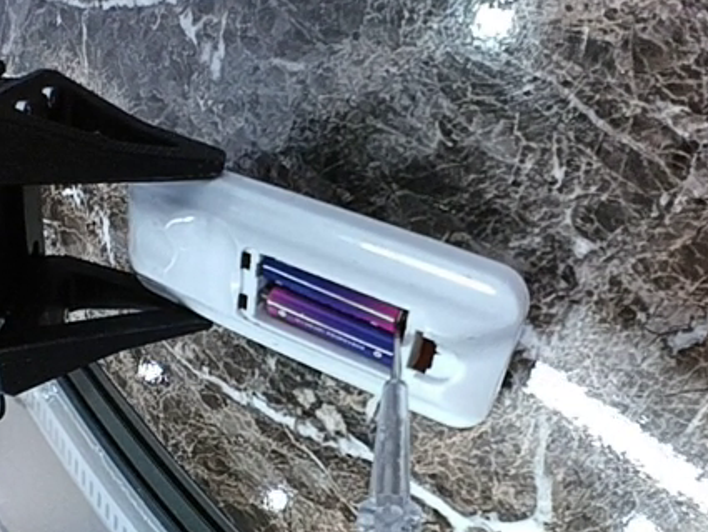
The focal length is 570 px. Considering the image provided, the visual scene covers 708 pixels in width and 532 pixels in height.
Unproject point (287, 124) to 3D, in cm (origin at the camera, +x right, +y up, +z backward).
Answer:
(-2.4, 5.1, -20.3)

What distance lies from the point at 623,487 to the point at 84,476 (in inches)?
14.06

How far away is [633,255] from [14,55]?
43.9 centimetres

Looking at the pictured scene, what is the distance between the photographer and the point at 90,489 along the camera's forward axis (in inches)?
14.02

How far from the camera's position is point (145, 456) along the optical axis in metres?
0.30

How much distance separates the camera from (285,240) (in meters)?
0.15

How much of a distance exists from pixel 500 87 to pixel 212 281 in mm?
102

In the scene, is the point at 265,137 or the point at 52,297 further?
the point at 265,137

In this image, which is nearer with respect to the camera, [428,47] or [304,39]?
[428,47]

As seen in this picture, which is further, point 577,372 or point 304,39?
point 304,39

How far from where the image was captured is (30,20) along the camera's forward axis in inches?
13.62

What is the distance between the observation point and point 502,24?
0.489ft

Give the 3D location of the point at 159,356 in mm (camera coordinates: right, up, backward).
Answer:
(-98, -45, -274)

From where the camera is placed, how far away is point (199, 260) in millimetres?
170

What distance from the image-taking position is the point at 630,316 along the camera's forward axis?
0.14 m

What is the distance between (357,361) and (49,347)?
0.10 metres

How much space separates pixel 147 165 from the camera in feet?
0.51
